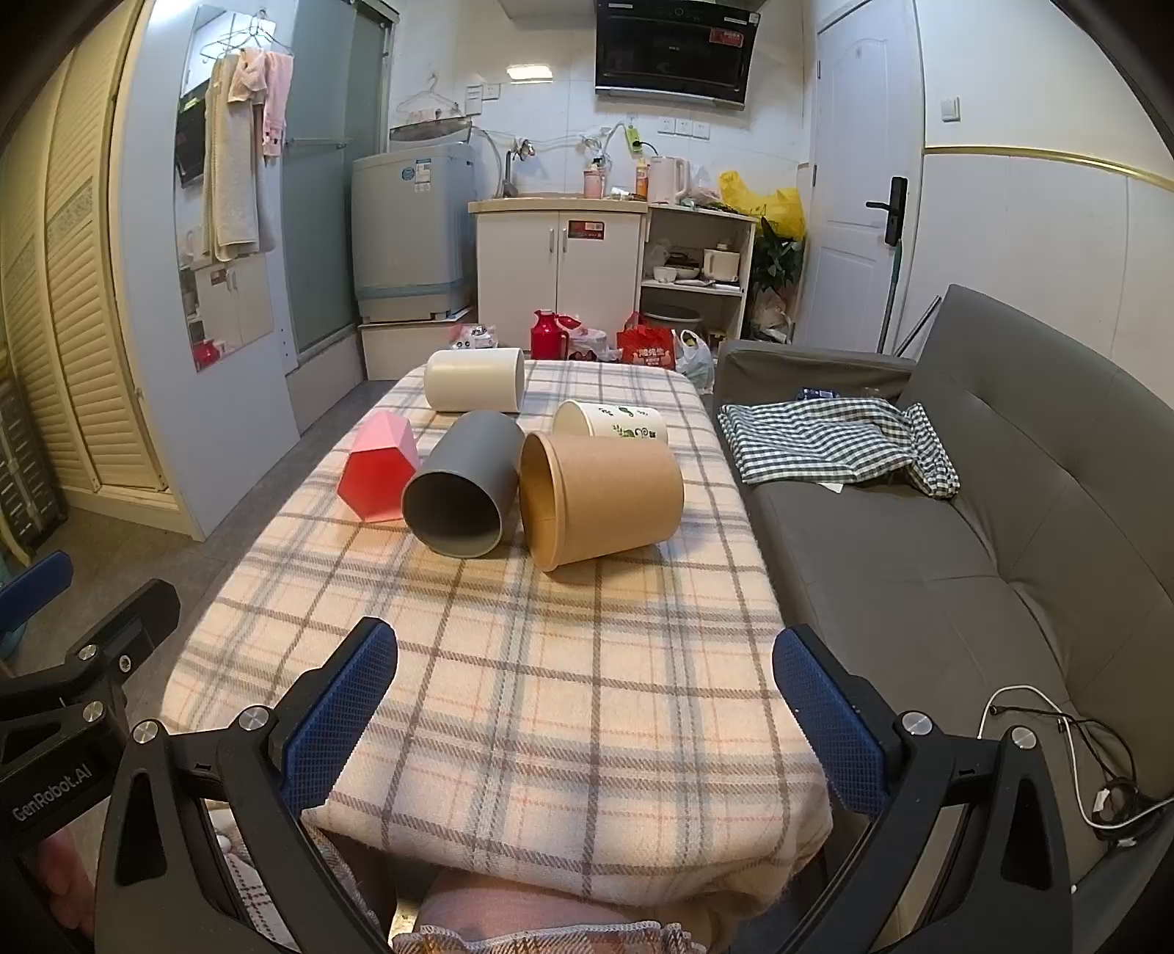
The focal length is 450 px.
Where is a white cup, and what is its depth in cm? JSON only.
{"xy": [585, 419], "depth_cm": 33.8}
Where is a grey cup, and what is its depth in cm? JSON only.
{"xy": [458, 501], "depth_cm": 33.3}
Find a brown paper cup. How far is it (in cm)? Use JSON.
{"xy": [593, 494], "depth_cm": 25.7}
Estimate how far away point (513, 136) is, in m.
1.690
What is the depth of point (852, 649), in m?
0.471
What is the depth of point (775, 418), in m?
0.922
